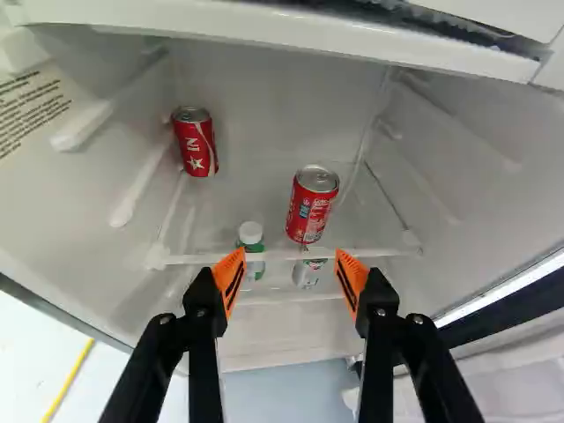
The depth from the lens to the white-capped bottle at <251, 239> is 35.3cm.
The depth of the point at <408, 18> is 12.8cm.
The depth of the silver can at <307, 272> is 40.2cm.
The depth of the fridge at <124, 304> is 22.0cm.
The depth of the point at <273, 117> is 41.7cm.
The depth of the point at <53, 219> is 13.8cm.
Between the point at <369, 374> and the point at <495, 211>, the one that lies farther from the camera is the point at <495, 211>.
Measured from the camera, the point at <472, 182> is 25.0cm away.
